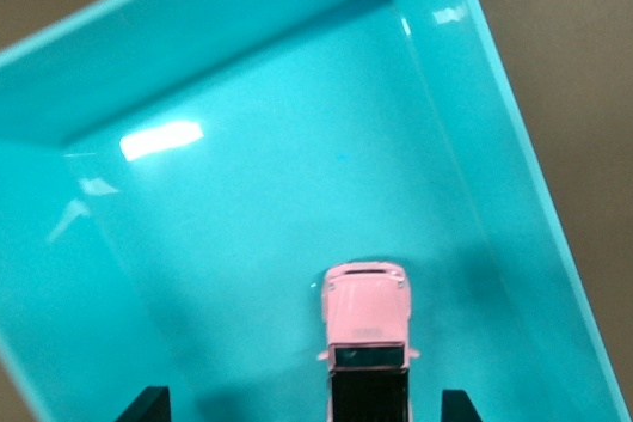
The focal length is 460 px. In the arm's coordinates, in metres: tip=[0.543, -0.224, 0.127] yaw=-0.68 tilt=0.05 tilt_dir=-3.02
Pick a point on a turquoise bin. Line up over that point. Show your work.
Turquoise bin: pixel (516, 182)
Where the gripper would land: (326, 307)
Gap right in the image ≈ 0.085 m
Gap up in the image ≈ 0.074 m
Image right, in the arm's axes = (cos(yaw), sin(yaw)) = (cos(-0.68), sin(-0.68)) = (0.778, -0.629)
Image up, in the arm's axes = (-sin(yaw), cos(yaw)) = (0.629, 0.778)
Move = gap right * image right + gap up * image up = 0.085 * (0.778, -0.629) + 0.074 * (0.629, 0.778) = (0.113, 0.004) m
Target = tip + move = (0.543, -0.224) + (0.113, 0.004) = (0.656, -0.220) m
Distance to move = sqrt(0.113^2 + 0.004^2) = 0.113 m
Already lined up (within 0.02 m)? 0.113 >= 0.02, so no
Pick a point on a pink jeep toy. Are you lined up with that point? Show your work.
Pink jeep toy: pixel (366, 361)
Where the gripper would land: (326, 307)
Gap right in the image ≈ 0.022 m
Gap up in the image ≈ -0.027 m
Image right, in the arm's axes = (cos(yaw), sin(yaw)) = (cos(-0.68), sin(-0.68)) = (0.778, -0.629)
Image up, in the arm's axes = (-sin(yaw), cos(yaw)) = (0.629, 0.778)
Move = gap right * image right + gap up * image up = 0.022 * (0.778, -0.629) + (-0.027) * (0.629, 0.778) = (0.000, -0.035) m
Target = tip + move = (0.543, -0.224) + (0.000, -0.035) = (0.543, -0.259) m
Distance to move = sqrt(0.000^2 + (-0.035)^2) = 0.035 m
Lined up (within 0.02 m)? 0.035 >= 0.02, so no
